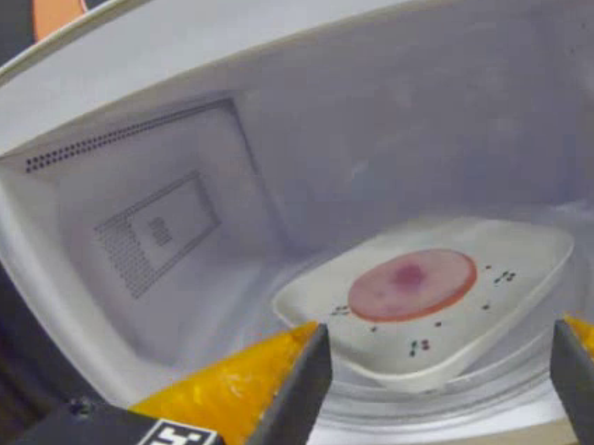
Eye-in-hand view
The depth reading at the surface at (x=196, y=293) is 0.32 metres.
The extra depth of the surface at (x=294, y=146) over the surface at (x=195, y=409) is 0.32 metres.
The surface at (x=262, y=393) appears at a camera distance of 0.11 metres.
